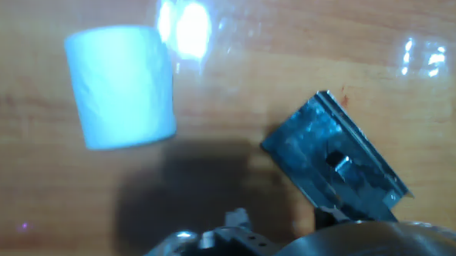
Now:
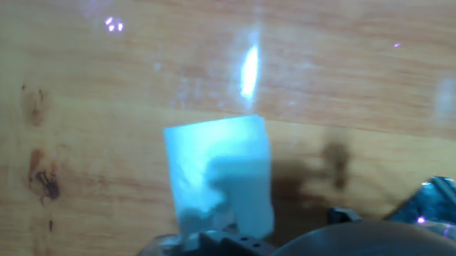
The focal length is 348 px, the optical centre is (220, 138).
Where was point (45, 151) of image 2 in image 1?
out of view
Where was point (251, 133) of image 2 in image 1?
[149, 45]
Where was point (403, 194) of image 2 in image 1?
[292, 107]
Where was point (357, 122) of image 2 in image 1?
[253, 43]
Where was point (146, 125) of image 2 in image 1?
[50, 44]
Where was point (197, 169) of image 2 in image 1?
[95, 77]
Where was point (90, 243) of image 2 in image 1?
[2, 163]
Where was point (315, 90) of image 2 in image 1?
[215, 12]
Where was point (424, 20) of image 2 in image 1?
out of view
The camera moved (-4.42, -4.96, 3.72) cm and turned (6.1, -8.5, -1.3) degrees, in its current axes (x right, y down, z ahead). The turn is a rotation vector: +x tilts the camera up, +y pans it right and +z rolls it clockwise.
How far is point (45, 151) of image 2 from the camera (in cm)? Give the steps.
In image 1: out of view, so can't triangulate
Depth ≈ 39.1 cm
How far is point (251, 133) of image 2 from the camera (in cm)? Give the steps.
In image 1: (149, 45)
Lens distortion: small
With the camera's turn undone = (149, 45) rotated by (-6.1, 8.5, 1.3) degrees = (204, 84)
Disparity in y = 84 - 133 = -49 px
Pixels from centre = 84 - 138 = -54 px
Depth = (focal length * move down - pixels from centre * move ahead) / disparity = (348 * (-4.96) - (-54) * 3.72) / (-49) = (-1726.08 - (-200.88)) / (-49) = -1525.2 / (-49) = 31.1 cm
